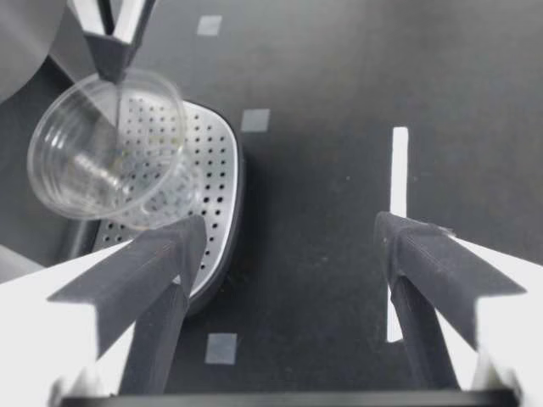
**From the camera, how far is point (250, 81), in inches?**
16.0 in

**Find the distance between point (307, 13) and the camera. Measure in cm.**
42.1 cm

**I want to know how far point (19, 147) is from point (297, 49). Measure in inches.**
8.2 in

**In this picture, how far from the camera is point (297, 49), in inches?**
16.1 in

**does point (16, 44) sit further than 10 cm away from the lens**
Yes

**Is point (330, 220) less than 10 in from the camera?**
No

